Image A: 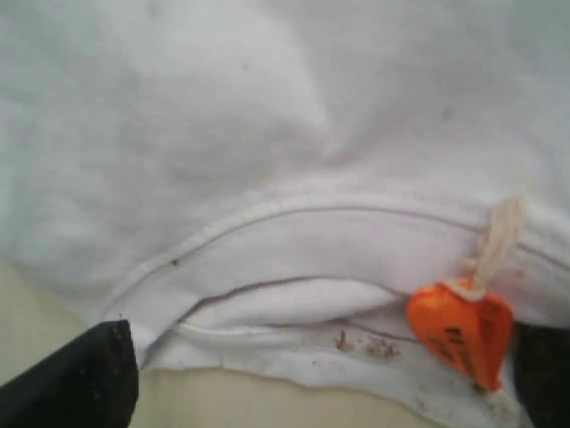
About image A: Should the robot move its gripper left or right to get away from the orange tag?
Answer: left
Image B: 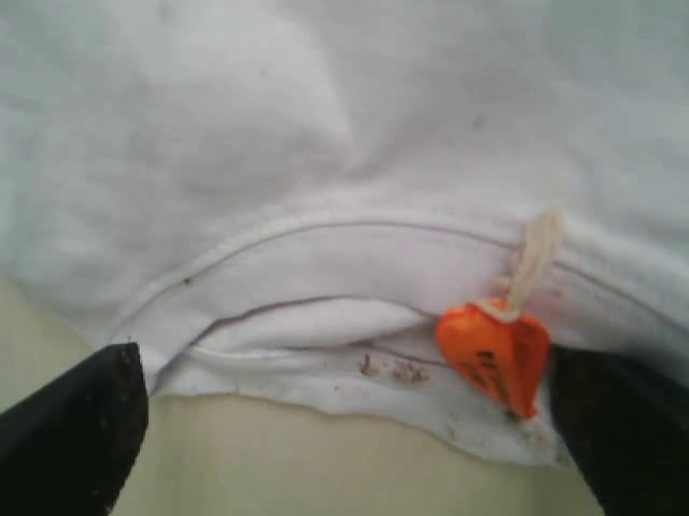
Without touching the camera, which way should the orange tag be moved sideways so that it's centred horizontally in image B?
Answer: left
